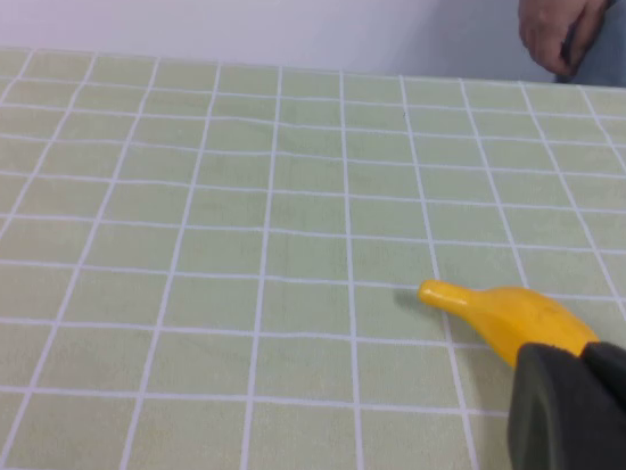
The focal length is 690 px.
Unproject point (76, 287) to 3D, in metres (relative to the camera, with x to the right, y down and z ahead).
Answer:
(-0.123, 0.027, 0.359)

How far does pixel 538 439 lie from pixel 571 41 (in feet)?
2.106

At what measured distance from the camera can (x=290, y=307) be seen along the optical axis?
357 millimetres

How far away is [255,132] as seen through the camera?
48.2 cm

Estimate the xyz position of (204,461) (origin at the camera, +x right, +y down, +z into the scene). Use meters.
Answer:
(-0.046, 0.095, 0.288)

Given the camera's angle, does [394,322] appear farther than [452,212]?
No

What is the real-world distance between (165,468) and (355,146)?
26.5cm

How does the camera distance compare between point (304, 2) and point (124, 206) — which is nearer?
point (124, 206)

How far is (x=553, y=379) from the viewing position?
0.094 meters

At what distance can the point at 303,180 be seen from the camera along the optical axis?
443 millimetres

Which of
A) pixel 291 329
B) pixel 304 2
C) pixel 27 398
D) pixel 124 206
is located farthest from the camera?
pixel 304 2

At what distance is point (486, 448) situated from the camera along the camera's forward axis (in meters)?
0.302

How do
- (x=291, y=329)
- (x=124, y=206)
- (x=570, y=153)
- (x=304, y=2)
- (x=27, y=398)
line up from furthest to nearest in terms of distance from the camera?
(x=304, y=2)
(x=570, y=153)
(x=124, y=206)
(x=291, y=329)
(x=27, y=398)

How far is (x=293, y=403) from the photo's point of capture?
313 millimetres

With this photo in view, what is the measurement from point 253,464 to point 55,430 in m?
0.086

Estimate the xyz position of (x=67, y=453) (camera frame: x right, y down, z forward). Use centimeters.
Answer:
(-10.2, 9.1, 28.6)

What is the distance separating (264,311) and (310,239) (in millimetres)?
62

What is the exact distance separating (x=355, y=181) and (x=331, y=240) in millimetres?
62

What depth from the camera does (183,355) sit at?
0.330 meters

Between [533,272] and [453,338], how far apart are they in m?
0.074

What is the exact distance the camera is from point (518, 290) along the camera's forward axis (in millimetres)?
336

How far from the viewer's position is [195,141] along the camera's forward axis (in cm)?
46.8

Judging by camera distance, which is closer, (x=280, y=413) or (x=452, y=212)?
(x=280, y=413)
